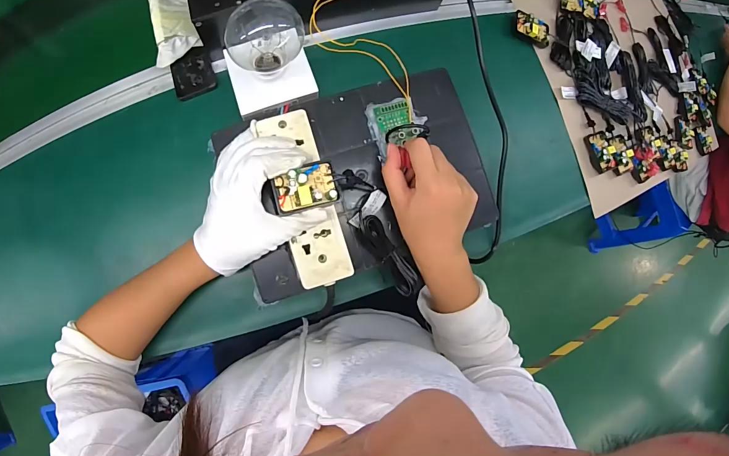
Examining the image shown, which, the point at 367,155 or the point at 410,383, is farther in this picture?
the point at 367,155

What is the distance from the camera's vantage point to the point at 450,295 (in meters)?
0.391

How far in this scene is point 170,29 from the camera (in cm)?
34.8

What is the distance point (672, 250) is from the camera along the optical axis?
149.4 cm

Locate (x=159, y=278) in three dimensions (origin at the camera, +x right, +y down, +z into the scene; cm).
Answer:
(-19.6, 5.1, 32.8)

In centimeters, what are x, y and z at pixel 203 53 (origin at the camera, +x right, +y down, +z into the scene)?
(-18.9, -20.4, 38.6)

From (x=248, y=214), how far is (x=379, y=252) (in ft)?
0.446

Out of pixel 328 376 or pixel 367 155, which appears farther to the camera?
pixel 367 155

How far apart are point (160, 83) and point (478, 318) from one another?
462 mm

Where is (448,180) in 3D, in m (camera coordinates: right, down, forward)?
(0.076, -0.042, 0.336)

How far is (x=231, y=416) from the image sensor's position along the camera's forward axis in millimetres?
249

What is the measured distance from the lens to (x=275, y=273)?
1.246 ft

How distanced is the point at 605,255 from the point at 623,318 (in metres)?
0.411

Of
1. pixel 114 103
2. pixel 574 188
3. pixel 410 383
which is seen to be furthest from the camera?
pixel 574 188

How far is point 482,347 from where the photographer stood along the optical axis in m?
0.420

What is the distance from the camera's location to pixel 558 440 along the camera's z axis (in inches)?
9.50

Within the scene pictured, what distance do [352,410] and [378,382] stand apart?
0.037 metres

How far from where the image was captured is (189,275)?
338mm

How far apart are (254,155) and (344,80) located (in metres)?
0.147

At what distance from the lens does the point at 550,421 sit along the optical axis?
0.885 feet

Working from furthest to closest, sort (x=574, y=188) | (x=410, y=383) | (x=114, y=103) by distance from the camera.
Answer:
(x=574, y=188), (x=114, y=103), (x=410, y=383)

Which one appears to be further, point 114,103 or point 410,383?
point 114,103

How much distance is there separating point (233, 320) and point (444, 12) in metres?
0.465
